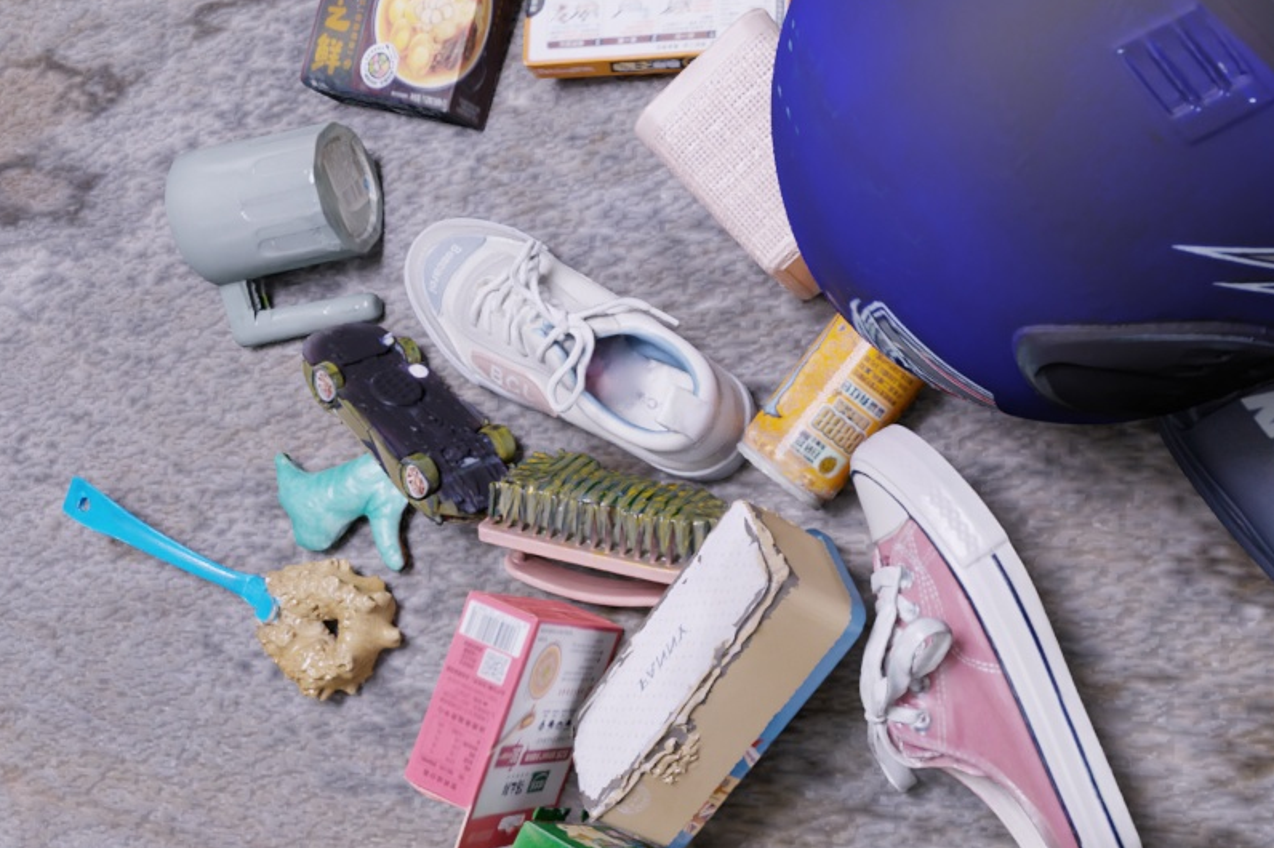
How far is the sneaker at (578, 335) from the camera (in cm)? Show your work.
Edge pixels: (405, 257), (745, 428)
True size across the view: about 20.8 cm
Size in pixels = sqrt((745 - 405)^2 + (428 - 257)^2) = 381 px
Focal length: about 1470 px
Distance from the camera = focal length * true size / size in pixels = 1470 * 20.8 / 381 = 80.3 cm
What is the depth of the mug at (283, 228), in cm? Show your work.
Edge pixels: (173, 238), (383, 195)
True size across the view: about 13.1 cm
Size in pixels = sqrt((383 - 173)^2 + (238 - 195)^2) = 214 px
Distance from the camera = focal length * true size / size in pixels = 1470 * 13.1 / 214 = 90.0 cm
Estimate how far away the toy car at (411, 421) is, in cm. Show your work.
Edge pixels: (307, 337), (487, 507)
True size across the view: about 14.3 cm
Size in pixels = sqrt((487 - 307)^2 + (507 - 337)^2) = 248 px
Distance from the camera = focal length * true size / size in pixels = 1470 * 14.3 / 248 = 84.8 cm
